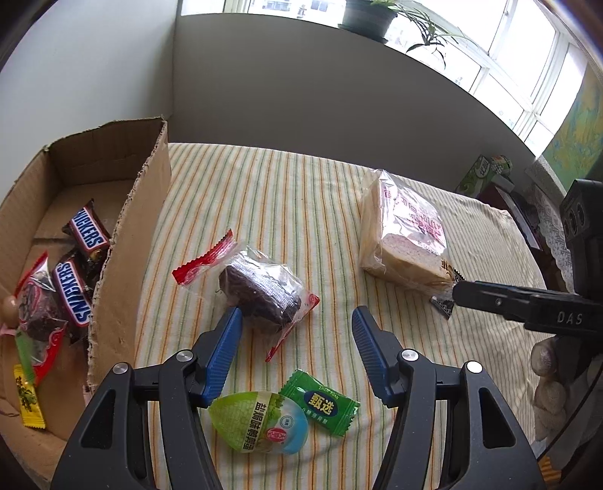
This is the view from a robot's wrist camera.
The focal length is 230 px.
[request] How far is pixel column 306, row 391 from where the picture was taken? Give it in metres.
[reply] 0.114 m.
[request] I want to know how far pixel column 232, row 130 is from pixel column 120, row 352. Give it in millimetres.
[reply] 670 mm.
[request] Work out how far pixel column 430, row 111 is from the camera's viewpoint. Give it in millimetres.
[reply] 545 mm.
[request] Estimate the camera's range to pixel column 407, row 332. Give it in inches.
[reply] 6.2 in.
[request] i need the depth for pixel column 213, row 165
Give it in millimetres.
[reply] 215 mm.
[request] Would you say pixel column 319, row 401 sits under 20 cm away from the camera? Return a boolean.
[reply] True
